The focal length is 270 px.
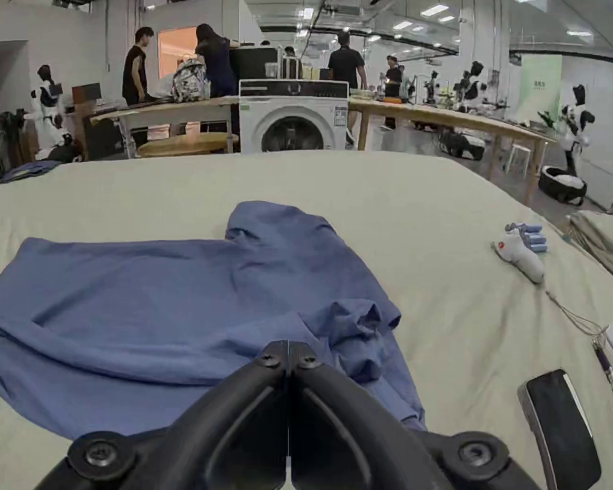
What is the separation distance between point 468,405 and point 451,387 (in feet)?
0.09

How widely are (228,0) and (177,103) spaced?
5396mm

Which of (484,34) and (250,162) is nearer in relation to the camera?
(250,162)

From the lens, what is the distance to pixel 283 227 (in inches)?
16.88

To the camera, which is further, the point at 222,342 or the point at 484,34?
the point at 484,34

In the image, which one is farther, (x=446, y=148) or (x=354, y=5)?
(x=354, y=5)

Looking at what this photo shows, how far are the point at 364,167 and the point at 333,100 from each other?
709 mm

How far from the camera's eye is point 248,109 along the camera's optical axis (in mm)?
1301

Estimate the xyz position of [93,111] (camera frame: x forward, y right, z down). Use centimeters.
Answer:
(349.9, -390.5, -240.4)

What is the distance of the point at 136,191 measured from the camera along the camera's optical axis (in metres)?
0.61

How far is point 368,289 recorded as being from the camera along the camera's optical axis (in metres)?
0.33

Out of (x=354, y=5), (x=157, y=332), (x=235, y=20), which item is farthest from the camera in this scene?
(x=354, y=5)

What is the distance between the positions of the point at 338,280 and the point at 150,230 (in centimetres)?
35.6

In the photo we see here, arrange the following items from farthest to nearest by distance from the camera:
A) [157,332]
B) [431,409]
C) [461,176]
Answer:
[461,176]
[157,332]
[431,409]

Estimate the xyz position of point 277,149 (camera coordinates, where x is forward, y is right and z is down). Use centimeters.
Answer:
(147.8, -16.4, -54.9)

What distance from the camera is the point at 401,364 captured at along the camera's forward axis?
0.25m

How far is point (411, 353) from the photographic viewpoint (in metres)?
0.27

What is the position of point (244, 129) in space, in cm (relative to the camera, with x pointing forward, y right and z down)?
(136.6, -33.7, -63.5)

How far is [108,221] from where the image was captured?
469mm

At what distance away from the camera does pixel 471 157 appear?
3607 mm

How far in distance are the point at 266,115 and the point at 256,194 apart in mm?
931

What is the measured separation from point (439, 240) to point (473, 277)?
0.11 metres

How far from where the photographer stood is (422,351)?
0.893 feet
